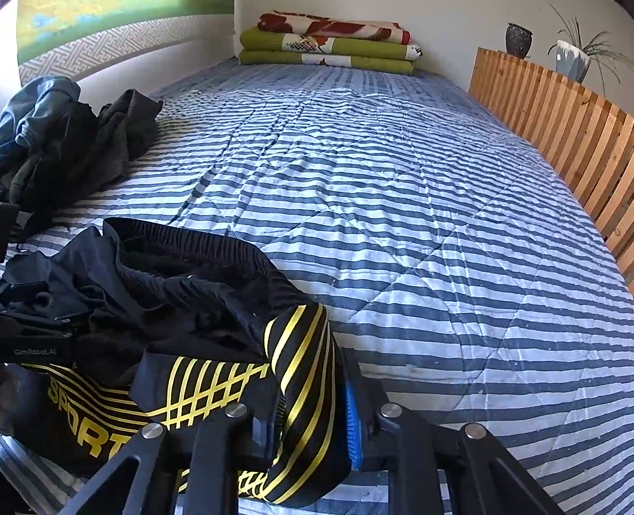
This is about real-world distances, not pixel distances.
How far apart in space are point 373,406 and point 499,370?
6.40 inches

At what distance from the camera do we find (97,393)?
5.25 inches

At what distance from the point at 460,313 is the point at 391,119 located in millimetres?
455

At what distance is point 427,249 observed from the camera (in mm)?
257

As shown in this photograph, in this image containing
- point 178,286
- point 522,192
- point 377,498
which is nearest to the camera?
point 377,498

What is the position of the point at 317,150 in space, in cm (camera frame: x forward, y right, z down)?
(39.0, 0.1, -15.8)

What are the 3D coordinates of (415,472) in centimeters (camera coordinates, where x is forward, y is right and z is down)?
(4.7, 2.3, 4.8)

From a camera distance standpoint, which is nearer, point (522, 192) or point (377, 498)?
point (377, 498)

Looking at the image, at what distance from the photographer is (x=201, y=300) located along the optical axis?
168mm

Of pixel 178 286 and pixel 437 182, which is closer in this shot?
pixel 178 286

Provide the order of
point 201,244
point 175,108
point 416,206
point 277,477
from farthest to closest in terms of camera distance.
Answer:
point 175,108 > point 416,206 > point 201,244 > point 277,477

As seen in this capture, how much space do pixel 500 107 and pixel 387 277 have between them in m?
1.075

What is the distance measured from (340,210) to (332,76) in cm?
92.0

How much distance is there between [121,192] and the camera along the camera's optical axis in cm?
33.2

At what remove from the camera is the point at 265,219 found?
0.917 ft

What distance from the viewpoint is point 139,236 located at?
22.5 centimetres

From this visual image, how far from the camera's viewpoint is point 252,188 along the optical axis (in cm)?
31.5

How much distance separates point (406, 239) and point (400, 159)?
0.175 m

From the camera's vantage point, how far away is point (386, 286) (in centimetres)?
22.4

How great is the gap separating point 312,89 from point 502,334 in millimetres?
813

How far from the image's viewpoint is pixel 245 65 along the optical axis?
1.205 m

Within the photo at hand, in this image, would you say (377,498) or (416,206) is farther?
(416,206)

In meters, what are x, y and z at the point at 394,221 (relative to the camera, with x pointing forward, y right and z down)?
(0.284, 0.081, -0.039)
